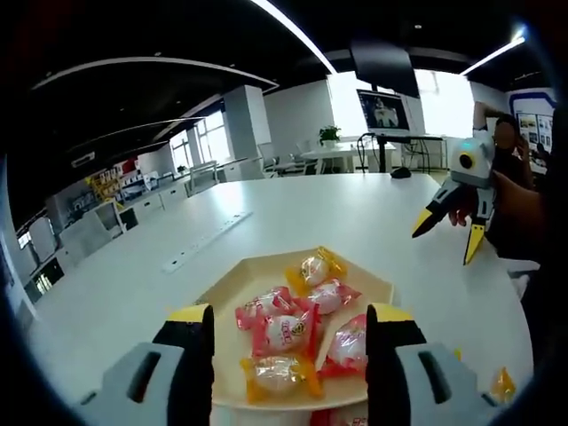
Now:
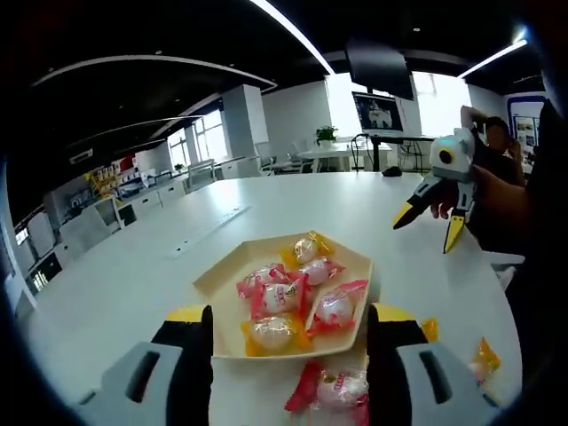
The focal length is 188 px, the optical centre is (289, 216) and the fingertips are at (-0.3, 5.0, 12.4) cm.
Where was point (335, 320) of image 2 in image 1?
[351, 364]
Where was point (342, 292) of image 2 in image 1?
[359, 329]
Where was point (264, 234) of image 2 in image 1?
[267, 248]
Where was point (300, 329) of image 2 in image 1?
[309, 371]
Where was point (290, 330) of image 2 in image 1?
[297, 376]
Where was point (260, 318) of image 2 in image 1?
[262, 357]
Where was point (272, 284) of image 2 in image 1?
[276, 316]
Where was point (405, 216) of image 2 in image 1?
[424, 223]
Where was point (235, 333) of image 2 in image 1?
[234, 367]
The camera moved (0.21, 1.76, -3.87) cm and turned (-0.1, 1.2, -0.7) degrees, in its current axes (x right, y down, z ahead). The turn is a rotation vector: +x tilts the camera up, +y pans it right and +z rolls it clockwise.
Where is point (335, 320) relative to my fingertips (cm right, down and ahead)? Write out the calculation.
Match in image 1: (351, 364)
Lens distortion: too large to triangulate
Depth ≈ 13.7 cm
Right of the camera ≈ 3.8 cm
Down from the camera ≈ 8.8 cm
Offset = (right, down, depth) − fingertips = (3.8, 8.8, 13.7) − (-0.3, 5.0, 12.4) = (4.1, 3.8, 1.3) cm
Between the fingers? no
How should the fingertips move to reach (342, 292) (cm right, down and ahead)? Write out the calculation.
Match in image 1: (359, 329)
Lens distortion: too large to triangulate
Depth ≈ 16.5 cm
Right of the camera ≈ 5.0 cm
Down from the camera ≈ 7.3 cm
Offset = (right, down, depth) − fingertips = (5.0, 7.3, 16.5) − (-0.3, 5.0, 12.4) = (5.3, 2.3, 4.1) cm
Between the fingers? no
